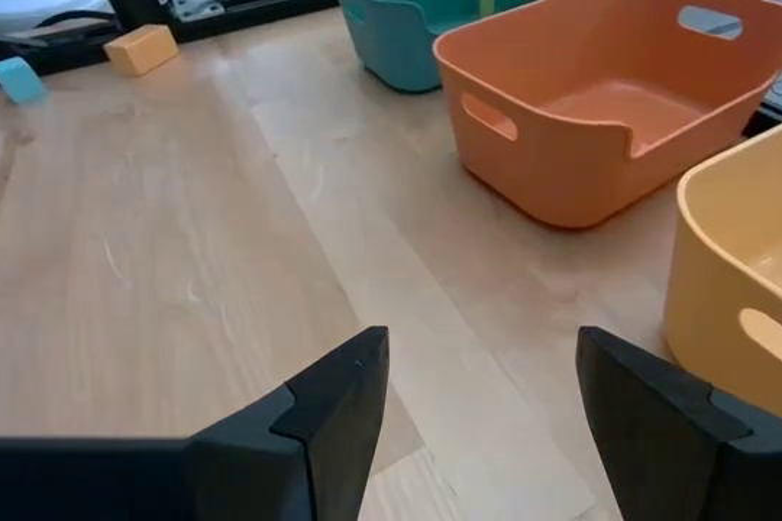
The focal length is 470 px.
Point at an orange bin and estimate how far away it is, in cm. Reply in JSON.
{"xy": [601, 94], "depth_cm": 37.8}
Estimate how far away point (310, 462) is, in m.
0.062
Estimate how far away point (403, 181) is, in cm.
32.2
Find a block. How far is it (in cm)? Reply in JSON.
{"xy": [144, 48], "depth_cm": 47.8}
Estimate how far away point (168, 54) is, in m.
0.506
